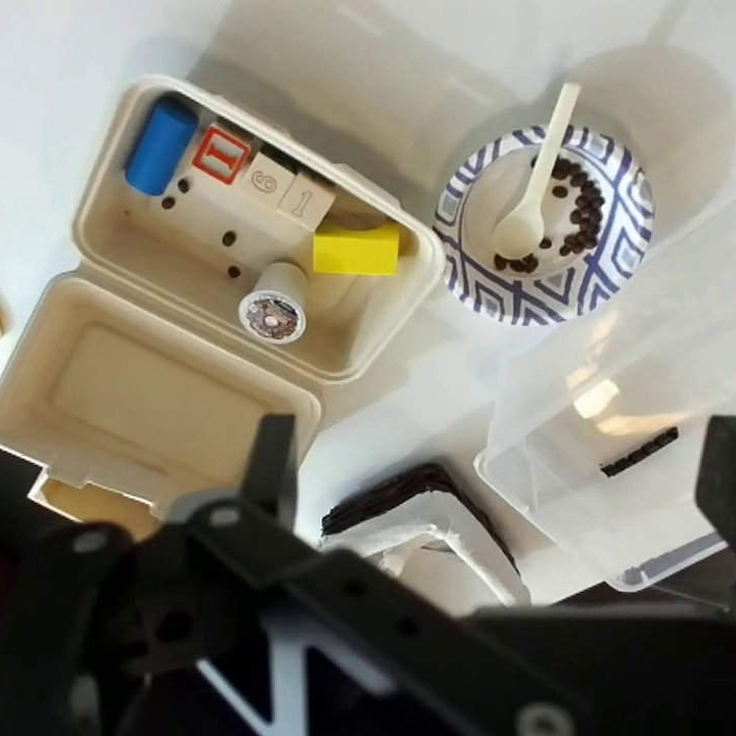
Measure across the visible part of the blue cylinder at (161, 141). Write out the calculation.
Actual size ≈ 6.7 cm
Edge pixels: (137, 191), (181, 103)
Apparent size = sqrt((181 - 137)^2 + (191 - 103)^2) = 98 px
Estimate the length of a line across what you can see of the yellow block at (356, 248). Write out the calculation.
Actual size ≈ 6.2 cm
Edge pixels: (312, 247), (399, 249)
Apparent size = sqrt((399 - 312)^2 + (249 - 247)^2) = 87 px
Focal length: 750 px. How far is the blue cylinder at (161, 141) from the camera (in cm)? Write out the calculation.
Distance from the camera = focal length * actual size / apparent size = 750 * 6.7 / 98 = 51.3 cm
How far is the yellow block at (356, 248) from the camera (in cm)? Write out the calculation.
Distance from the camera = focal length * actual size / apparent size = 750 * 6.2 / 87 = 53.4 cm
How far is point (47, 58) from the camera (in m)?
0.504
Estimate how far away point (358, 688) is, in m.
0.083
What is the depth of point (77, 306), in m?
0.566
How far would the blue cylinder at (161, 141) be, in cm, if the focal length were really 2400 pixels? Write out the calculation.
Distance from the camera = focal length * actual size / apparent size = 2400 * 6.7 / 98 = 164.1 cm
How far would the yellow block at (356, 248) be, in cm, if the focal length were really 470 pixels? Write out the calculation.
Distance from the camera = focal length * actual size / apparent size = 470 * 6.2 / 87 = 33.5 cm
